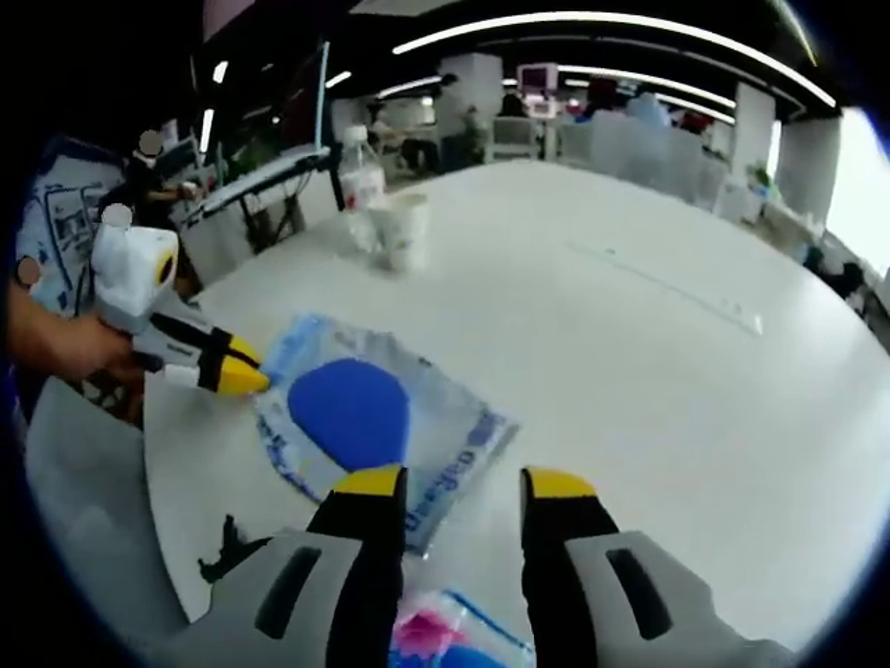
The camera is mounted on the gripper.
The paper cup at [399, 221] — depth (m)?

Estimated at 0.293 metres.

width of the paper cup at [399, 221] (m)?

Roughly 0.055 metres.

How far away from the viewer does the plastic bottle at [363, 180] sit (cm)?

I'd estimate 32.1 centimetres.

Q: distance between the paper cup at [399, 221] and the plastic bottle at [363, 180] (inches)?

Close to 3.9 inches.

